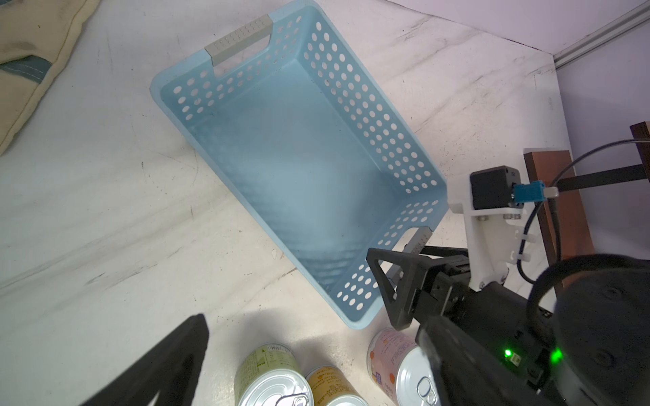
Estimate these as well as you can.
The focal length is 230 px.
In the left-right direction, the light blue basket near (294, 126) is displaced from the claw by 4 centimetres left.
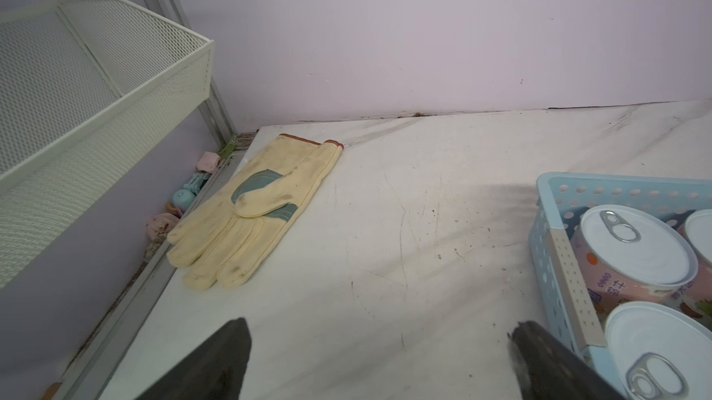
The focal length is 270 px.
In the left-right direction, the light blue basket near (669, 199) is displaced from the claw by 25 centimetres right.
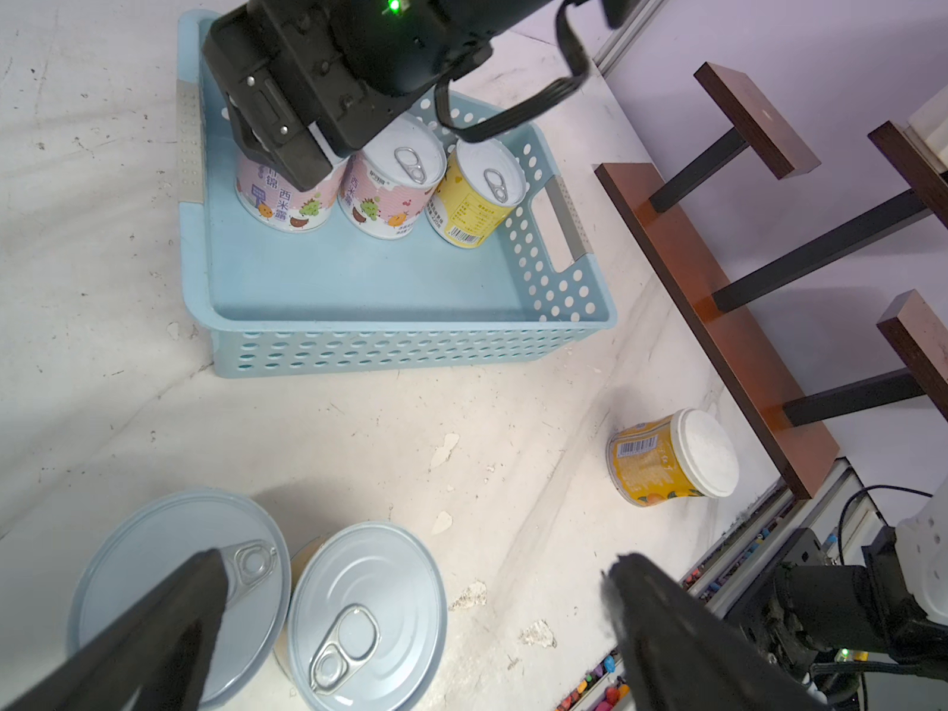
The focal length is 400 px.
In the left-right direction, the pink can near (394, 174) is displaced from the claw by 2 centimetres left.
